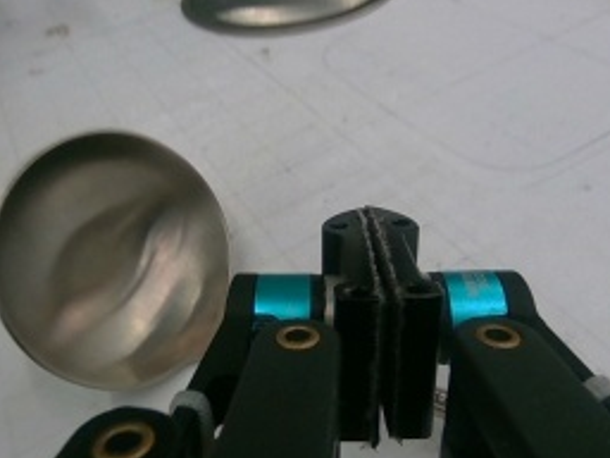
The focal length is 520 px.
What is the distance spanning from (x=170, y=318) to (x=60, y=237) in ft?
0.122

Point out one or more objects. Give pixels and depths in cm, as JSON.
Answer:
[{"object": "bowl", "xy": [110, 258], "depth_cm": 14.5}]

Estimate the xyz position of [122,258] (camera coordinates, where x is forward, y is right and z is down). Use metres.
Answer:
(0.147, -0.051, 0.008)

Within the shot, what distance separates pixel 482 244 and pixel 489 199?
0.88 inches

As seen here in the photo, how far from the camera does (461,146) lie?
8.01 inches

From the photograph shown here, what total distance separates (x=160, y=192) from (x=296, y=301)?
84 mm

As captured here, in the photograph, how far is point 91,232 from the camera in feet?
0.464

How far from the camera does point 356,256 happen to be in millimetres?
84

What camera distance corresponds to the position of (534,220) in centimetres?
17.1

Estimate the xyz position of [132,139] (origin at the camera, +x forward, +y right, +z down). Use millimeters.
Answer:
(143, -47, -24)

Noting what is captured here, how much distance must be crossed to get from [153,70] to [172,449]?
26.9 cm

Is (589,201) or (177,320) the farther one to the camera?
(589,201)

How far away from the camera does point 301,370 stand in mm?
61

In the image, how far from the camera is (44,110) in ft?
0.892

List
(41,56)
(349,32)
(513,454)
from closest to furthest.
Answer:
(513,454) < (349,32) < (41,56)

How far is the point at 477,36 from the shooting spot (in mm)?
267

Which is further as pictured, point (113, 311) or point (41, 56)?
point (41, 56)

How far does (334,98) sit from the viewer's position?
24.2 cm
